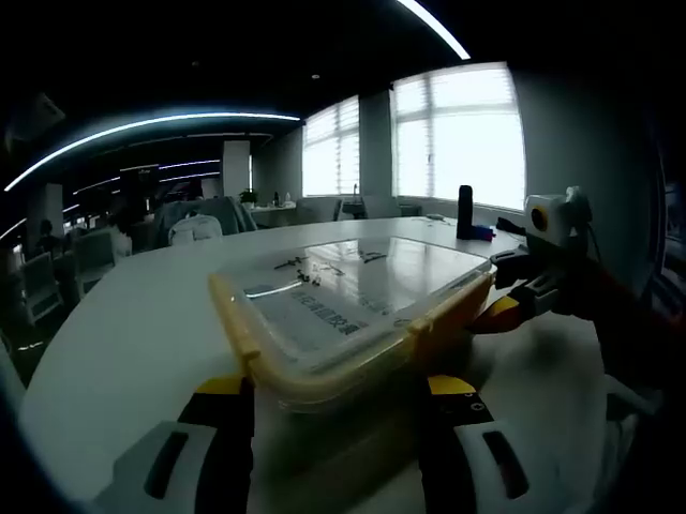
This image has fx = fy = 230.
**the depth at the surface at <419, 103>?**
Around 213.6 cm

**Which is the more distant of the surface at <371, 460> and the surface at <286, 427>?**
The surface at <286, 427>

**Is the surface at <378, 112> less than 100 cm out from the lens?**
No

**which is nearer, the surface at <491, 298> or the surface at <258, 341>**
The surface at <258, 341>

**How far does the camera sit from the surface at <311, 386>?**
Around 7.1 cm

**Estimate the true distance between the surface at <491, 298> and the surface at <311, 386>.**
Around 34.8 cm

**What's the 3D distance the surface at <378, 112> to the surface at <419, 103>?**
Around 66.4 cm

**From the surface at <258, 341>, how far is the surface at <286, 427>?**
Around 8.1 cm

